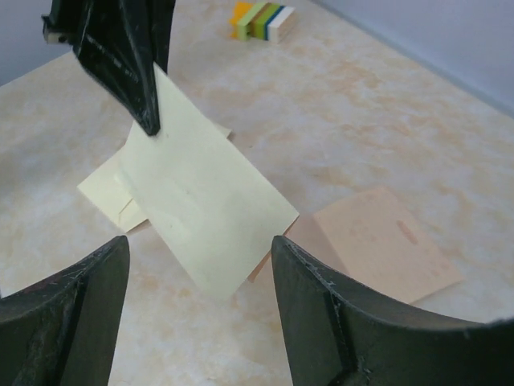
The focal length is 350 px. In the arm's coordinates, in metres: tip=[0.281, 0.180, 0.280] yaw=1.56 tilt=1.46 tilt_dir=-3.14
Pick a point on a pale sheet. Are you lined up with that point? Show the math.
Pale sheet: at (215, 208)
Going straight down, the gripper lands at: (239, 353)
Gap right in the image ≈ 0.001 m
Gap up in the image ≈ 0.048 m
Image right, in the arm's axes = (cos(yaw), sin(yaw)) = (cos(1.56), sin(1.56)) = (0.011, 1.000)
Image up, in the arm's axes = (-sin(yaw), cos(yaw)) = (-1.000, 0.011)
Move = gap right × image right + gap up × image up = 0.001 × (0.011, 1.000) + 0.048 × (-1.000, 0.011) = (-0.048, 0.002) m
Goal = tip + move = (0.281, 0.180) + (-0.048, 0.002) = (0.233, 0.182) m
Distance to move = √((-0.048)² + 0.002²) = 0.048 m
Lined up (within 0.02 m)? 0.048 ≥ 0.02, so no
